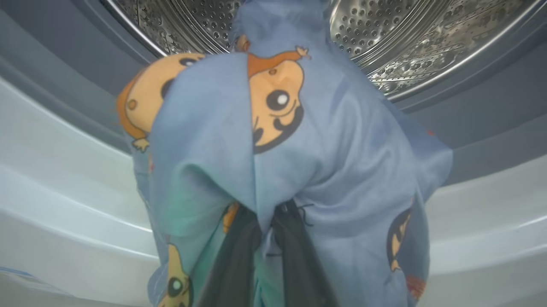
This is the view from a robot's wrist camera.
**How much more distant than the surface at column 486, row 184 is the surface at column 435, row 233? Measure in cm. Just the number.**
2.8

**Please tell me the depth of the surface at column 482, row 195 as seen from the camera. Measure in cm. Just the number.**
10.9

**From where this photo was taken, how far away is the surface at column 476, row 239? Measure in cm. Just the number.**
12.7

